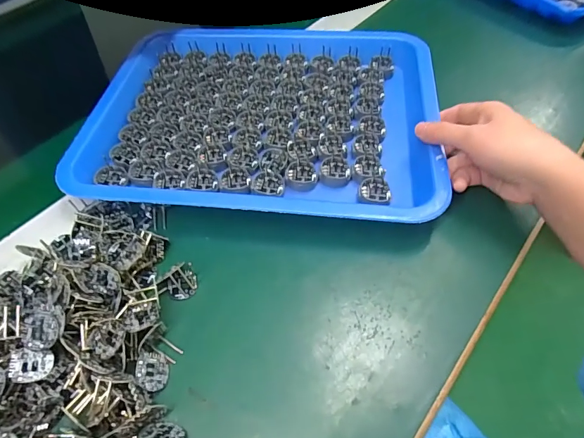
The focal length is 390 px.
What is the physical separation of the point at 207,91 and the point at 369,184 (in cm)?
21.0

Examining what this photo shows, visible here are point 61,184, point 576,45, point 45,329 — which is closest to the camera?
point 45,329

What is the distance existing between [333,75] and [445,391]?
328 millimetres

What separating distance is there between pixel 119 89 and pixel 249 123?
0.476 feet

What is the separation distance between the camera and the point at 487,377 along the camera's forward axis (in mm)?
1082

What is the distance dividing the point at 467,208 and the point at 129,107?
0.343 m

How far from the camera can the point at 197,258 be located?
0.316 m

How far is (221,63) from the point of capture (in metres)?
0.457

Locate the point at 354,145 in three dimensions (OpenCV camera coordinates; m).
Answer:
(0.059, -0.069, 0.371)

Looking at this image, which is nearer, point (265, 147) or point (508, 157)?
point (508, 157)

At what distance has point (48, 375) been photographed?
24.8 centimetres

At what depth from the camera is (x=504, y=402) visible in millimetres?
1057

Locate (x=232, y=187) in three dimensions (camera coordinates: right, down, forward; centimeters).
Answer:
(-5.2, -2.7, 34.6)

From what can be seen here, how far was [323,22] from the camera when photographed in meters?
0.521

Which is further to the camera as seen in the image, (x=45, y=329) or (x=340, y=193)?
(x=340, y=193)

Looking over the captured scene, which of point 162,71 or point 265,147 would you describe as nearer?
point 265,147

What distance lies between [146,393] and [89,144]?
23.3cm

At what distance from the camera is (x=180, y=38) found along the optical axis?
469mm

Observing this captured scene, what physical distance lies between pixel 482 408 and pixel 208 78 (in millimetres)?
1116

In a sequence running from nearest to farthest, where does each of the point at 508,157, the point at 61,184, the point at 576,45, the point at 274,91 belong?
the point at 508,157, the point at 61,184, the point at 274,91, the point at 576,45

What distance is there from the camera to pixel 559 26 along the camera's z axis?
501 millimetres

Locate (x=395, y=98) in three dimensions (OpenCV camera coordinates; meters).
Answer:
(0.111, -0.129, 0.424)

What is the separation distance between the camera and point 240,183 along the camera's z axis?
13.72 inches
